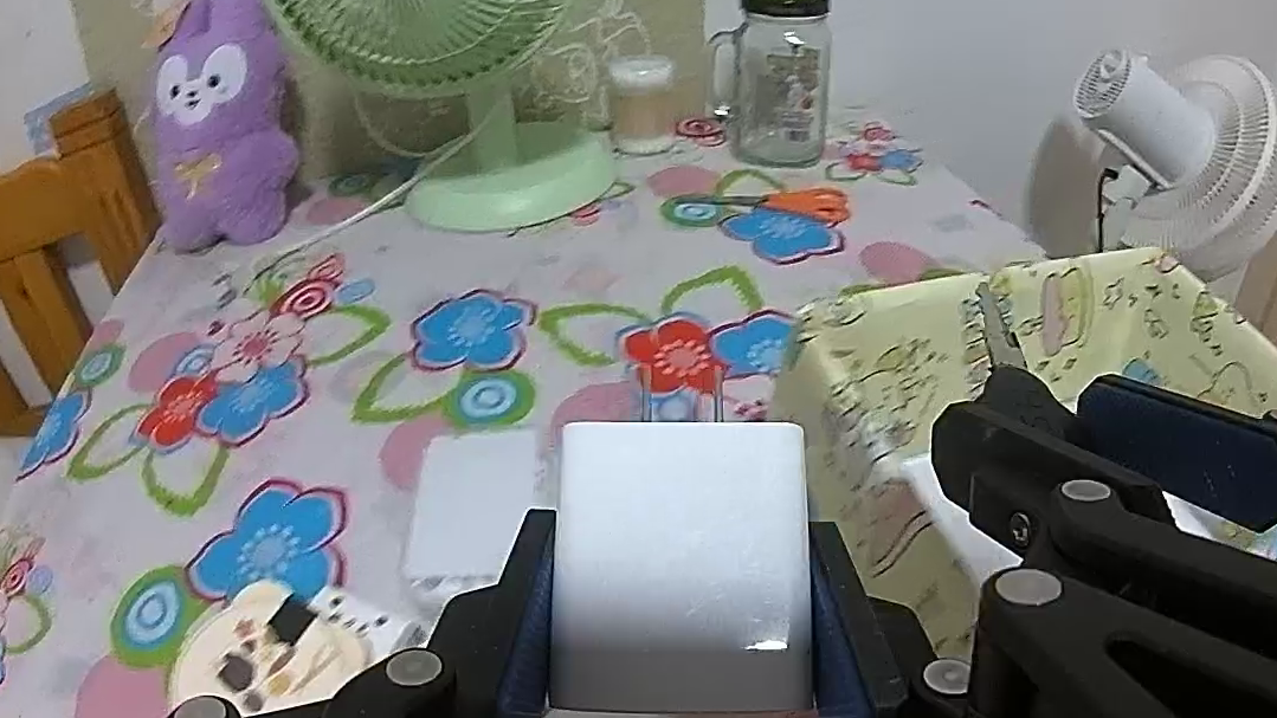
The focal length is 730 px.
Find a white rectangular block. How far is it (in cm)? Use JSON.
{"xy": [683, 562], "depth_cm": 10.1}
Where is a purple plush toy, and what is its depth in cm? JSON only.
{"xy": [224, 156], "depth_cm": 48.2}
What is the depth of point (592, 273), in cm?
45.9
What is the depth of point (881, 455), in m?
0.193
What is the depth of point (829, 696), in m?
0.085
